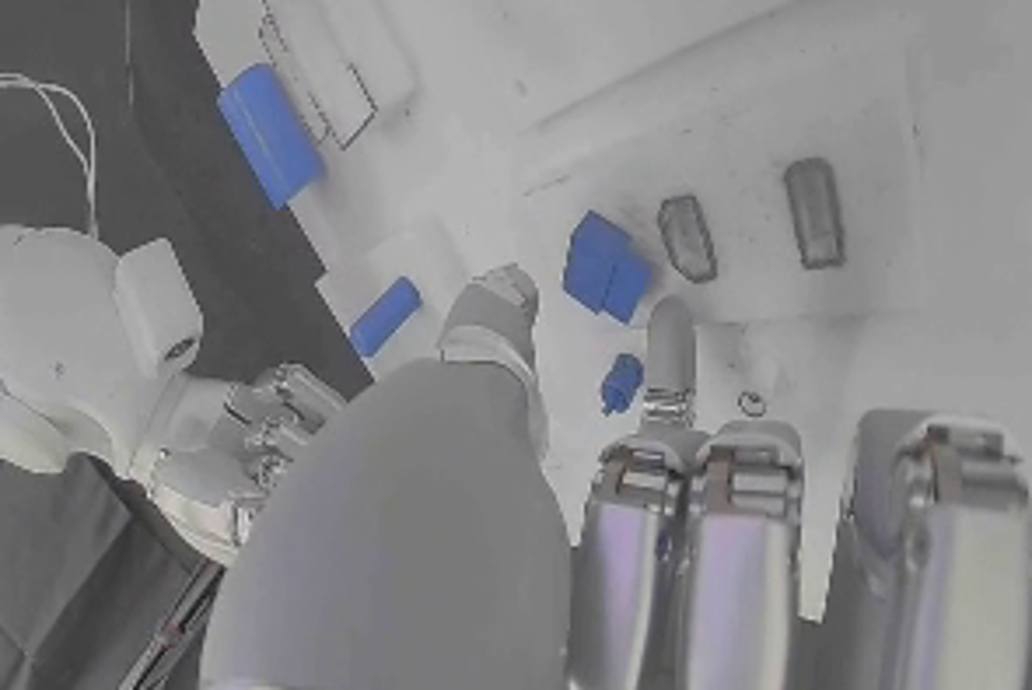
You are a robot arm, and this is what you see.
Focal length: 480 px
The object referred to as the blue block located at [253, 106] is roughly 59 millimeters long.
